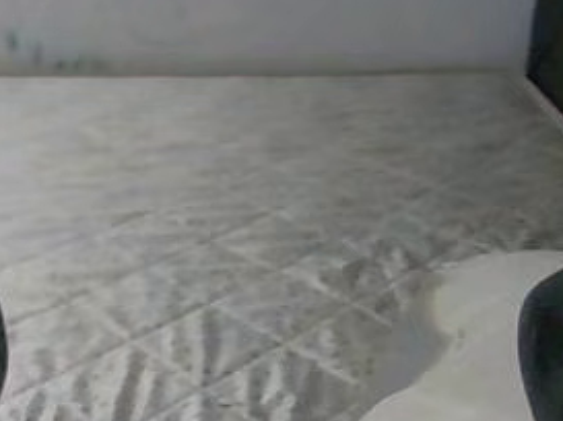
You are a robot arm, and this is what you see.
### Between the spot at (442, 180) and the spot at (153, 310), what's closest to the camera? Format: JSON
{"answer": "spot at (153, 310)"}

### Of the spot at (302, 256) and the spot at (100, 116), which is a longer way from the camera? Format: JSON
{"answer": "spot at (100, 116)"}

### What distance is the spot at (232, 178) from the camera at? Give it in meters. Format: JSON
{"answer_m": 1.007}

### Roughly how far is the spot at (85, 419) from the spot at (153, 310) in the actual scene? Give it in meters. Format: JSON
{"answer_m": 0.154}

### distance from camera to the spot at (85, 419)? Give it in meters. Format: JSON
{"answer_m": 0.637}

